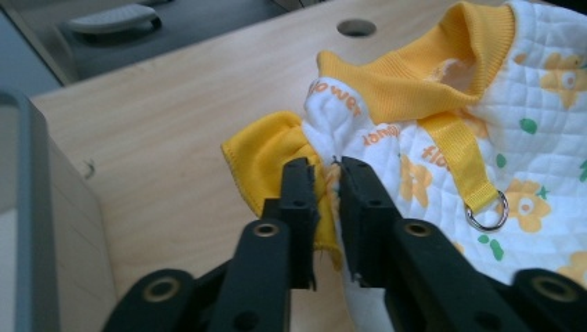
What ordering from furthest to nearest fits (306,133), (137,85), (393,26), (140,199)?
(393,26) > (137,85) > (140,199) > (306,133)

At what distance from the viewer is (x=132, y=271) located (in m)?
0.19

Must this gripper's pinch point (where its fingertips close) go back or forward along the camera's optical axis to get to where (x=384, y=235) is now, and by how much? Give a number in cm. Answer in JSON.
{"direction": "back", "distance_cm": 3.9}

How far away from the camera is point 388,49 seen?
1.118ft

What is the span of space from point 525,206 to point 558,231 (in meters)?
0.02

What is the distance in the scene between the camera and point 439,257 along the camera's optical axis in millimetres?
60

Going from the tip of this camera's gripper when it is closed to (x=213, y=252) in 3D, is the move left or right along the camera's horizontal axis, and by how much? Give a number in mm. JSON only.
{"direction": "left", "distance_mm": 62}

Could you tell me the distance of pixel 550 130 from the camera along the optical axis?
0.16 metres

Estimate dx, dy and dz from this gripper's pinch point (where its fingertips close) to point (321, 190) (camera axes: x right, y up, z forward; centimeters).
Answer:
(0.0, -0.1, -1.0)

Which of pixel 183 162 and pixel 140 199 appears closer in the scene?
pixel 140 199

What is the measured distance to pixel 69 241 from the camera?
144mm

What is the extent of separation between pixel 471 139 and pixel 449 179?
0.02m

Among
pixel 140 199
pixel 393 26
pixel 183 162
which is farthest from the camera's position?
pixel 393 26

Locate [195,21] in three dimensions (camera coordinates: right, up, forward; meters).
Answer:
(-0.513, 0.759, 1.565)

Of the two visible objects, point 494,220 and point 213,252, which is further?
point 213,252

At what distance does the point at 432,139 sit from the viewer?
0.510 ft

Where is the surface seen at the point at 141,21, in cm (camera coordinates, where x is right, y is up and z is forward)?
(-77.4, 73.9, 151.9)

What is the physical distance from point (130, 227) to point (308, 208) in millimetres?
184

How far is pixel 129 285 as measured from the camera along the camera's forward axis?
186 millimetres

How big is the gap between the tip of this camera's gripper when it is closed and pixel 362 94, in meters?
0.05

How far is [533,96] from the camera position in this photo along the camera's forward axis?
15.3cm

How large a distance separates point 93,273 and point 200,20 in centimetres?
168.2

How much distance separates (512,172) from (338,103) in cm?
12.4

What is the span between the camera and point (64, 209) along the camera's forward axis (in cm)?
15.3

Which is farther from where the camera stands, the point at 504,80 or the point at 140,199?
the point at 140,199

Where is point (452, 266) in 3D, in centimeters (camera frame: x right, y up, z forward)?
(3.1, -1.9, 5.8)
